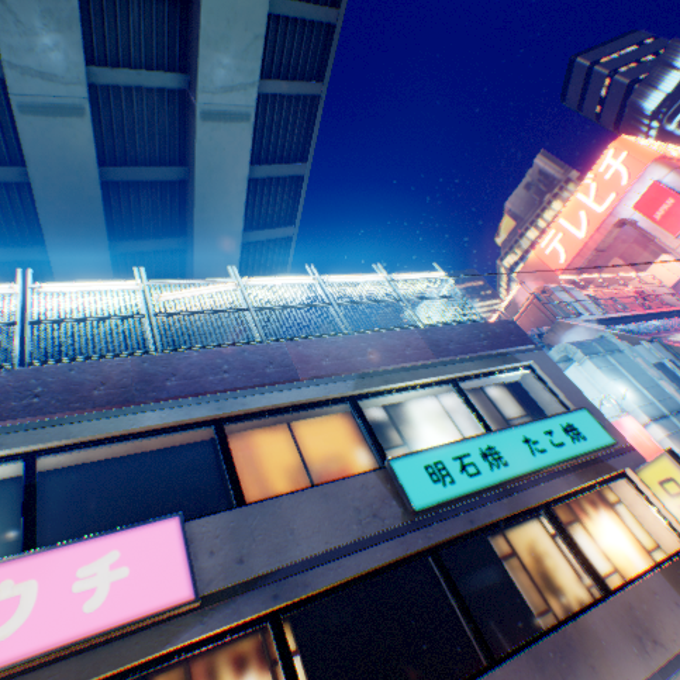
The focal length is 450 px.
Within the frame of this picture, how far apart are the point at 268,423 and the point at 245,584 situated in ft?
9.94

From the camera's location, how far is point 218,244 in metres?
19.2

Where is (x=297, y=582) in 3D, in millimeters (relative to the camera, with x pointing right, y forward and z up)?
(-605, 6353, -3259)

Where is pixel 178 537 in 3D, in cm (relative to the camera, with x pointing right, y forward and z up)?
(-217, 604, -259)

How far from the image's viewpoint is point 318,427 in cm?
900

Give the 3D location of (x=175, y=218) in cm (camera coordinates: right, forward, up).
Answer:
(-735, 1917, 541)

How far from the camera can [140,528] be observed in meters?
5.94

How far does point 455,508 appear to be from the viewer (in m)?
8.05

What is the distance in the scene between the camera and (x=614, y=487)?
1058 centimetres

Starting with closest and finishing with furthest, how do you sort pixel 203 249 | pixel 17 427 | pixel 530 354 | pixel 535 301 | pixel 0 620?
1. pixel 0 620
2. pixel 17 427
3. pixel 530 354
4. pixel 203 249
5. pixel 535 301

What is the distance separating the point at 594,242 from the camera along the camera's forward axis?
1717 inches

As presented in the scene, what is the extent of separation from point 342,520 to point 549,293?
2494cm

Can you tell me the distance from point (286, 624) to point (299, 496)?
166 centimetres

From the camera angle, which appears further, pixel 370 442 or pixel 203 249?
pixel 203 249

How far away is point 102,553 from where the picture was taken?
5600 millimetres

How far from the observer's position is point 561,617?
26.5 ft

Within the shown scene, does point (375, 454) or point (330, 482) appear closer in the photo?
point (330, 482)

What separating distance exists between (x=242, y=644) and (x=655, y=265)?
41820 mm

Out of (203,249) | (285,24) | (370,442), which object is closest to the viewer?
(370,442)

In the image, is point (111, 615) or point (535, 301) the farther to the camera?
point (535, 301)

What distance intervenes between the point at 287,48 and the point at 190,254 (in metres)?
9.28

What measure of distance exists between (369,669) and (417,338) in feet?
21.3

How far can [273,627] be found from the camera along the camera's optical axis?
6.00 m
